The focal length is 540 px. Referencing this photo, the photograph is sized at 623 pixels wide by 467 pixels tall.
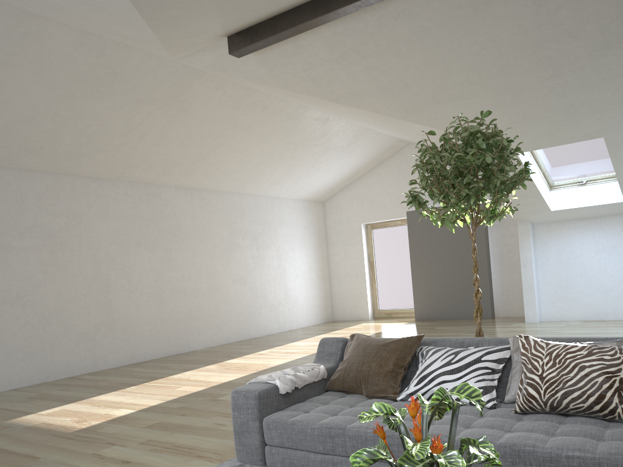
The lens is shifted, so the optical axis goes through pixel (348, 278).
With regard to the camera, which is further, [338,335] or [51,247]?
[338,335]

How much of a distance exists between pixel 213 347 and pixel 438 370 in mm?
7176

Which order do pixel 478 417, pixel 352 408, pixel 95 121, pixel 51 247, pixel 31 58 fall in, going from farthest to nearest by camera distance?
pixel 51 247 → pixel 95 121 → pixel 31 58 → pixel 352 408 → pixel 478 417

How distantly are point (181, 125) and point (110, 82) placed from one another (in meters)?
1.39

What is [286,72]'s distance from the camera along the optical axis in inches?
242

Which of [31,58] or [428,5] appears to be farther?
[31,58]

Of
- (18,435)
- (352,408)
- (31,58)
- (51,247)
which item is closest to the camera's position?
(352,408)

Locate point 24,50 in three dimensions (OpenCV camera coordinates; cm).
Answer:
(-315, -221, 524)

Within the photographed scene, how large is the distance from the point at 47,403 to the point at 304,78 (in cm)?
450

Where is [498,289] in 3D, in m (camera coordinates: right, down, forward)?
(2.88, 0.21, 10.39)

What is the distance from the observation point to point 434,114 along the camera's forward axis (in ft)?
21.5

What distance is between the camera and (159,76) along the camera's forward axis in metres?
6.35

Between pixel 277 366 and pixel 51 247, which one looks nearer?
pixel 277 366

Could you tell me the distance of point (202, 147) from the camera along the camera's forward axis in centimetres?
820

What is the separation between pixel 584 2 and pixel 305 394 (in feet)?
13.8

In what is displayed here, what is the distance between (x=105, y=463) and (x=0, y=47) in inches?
162

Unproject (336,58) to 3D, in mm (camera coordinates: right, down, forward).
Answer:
(-131, -2368, 5820)

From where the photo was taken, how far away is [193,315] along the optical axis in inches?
360

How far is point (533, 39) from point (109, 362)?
685 cm

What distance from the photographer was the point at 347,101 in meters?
6.52

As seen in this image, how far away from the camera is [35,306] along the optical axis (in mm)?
7007

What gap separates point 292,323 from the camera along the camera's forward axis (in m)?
11.3

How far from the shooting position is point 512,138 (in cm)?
683
